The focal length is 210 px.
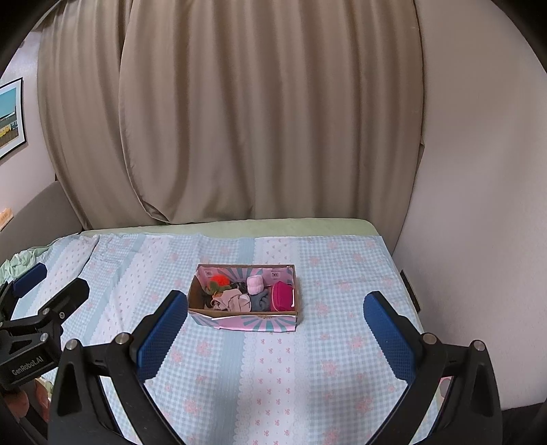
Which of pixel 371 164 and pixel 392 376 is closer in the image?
pixel 392 376

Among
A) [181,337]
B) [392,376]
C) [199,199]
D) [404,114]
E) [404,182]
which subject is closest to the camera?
[392,376]

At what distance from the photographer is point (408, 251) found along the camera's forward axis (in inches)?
31.61

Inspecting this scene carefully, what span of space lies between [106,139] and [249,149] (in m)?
0.752

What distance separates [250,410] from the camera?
1.138 ft

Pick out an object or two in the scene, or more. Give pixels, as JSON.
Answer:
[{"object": "wall", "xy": [479, 240]}]

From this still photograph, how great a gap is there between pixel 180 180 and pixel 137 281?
46.3 cm

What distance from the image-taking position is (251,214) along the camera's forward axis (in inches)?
39.24

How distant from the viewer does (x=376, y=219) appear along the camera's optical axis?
88.8cm

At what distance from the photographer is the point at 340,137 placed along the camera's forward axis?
2.547 ft

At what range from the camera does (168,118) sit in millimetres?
699

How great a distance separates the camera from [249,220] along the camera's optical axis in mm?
939

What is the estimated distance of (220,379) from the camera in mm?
410

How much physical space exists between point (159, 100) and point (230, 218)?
2.100 ft

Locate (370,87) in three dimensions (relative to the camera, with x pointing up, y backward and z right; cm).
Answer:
(58.6, -63.4, 38.9)

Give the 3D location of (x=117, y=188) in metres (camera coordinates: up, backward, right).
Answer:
(0.231, -0.873, -0.824)

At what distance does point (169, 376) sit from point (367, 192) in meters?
1.013

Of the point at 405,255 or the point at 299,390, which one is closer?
the point at 299,390
